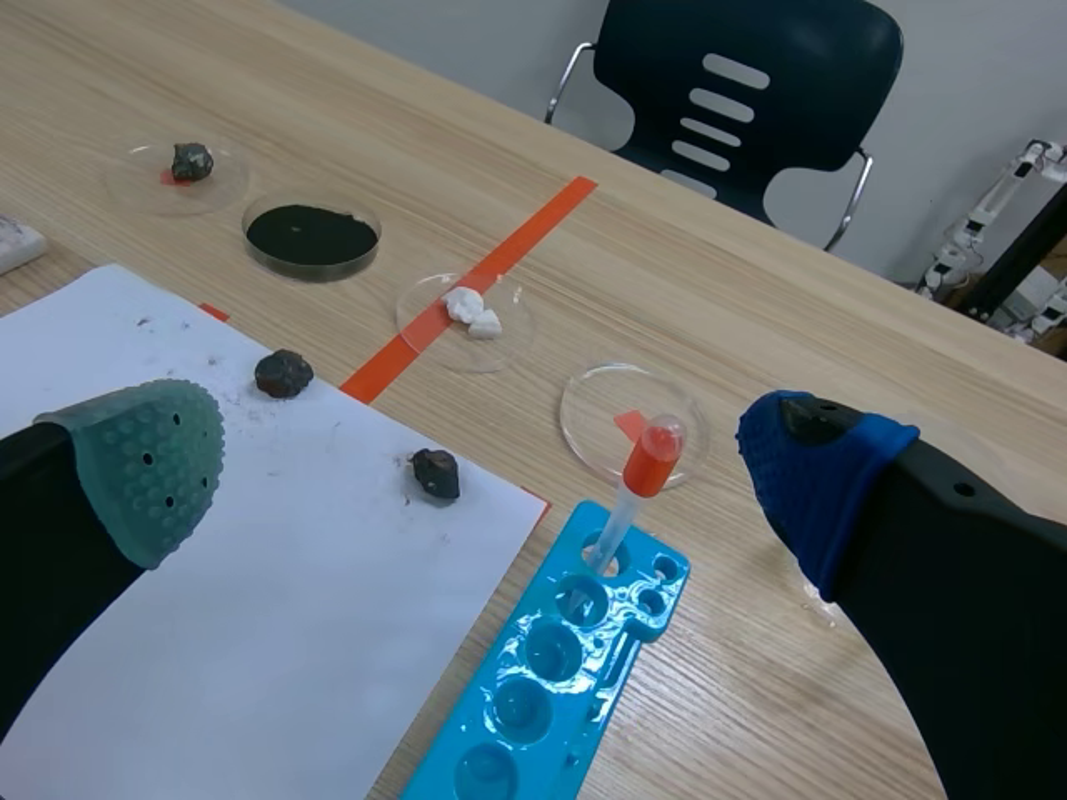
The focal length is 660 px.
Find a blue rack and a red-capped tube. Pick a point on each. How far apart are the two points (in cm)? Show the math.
Blue rack: pixel (549, 685), depth ≈ 20.5 cm
Red-capped tube: pixel (642, 475), depth ≈ 19.1 cm
Difference across the image ≈ 7.3 cm
Depth difference = 20.5 − 19.1 = 1.4 cm
Total distance = √(difference across the image² + depth difference²) = √(7.3² + 1.4²) = 7.4 cm
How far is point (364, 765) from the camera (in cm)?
24.0
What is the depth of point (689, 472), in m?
0.37
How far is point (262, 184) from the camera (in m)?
0.46
